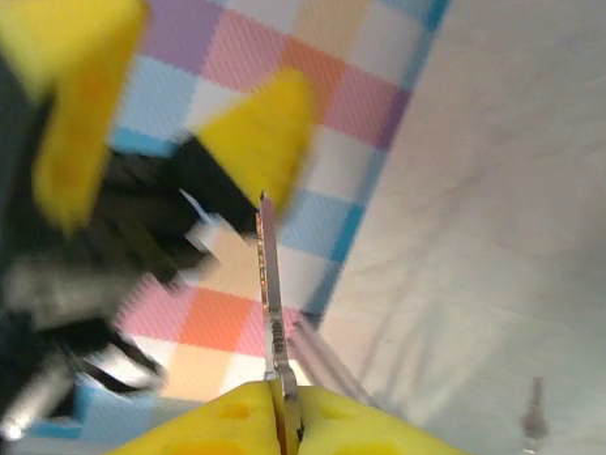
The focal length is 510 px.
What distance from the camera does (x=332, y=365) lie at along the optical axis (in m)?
0.650

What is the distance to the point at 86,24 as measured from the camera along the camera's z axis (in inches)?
4.71

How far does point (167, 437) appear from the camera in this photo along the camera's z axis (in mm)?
71

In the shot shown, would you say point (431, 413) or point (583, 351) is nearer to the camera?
point (583, 351)

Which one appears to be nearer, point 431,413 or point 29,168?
point 29,168

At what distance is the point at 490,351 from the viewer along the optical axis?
0.444m

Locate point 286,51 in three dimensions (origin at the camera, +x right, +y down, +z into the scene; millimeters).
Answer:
(-21, -221, 642)

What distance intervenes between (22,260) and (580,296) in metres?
0.380

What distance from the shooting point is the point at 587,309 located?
38.0 centimetres

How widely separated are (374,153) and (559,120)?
1.008ft

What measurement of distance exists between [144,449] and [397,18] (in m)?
0.700

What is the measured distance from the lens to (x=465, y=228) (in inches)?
20.03

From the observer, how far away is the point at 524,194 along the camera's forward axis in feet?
1.499

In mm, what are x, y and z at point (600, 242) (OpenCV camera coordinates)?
(217, 11, 384)

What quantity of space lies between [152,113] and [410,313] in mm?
376

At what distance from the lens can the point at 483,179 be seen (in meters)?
0.504

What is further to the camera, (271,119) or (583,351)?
(583,351)

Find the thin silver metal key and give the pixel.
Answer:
(269, 277)
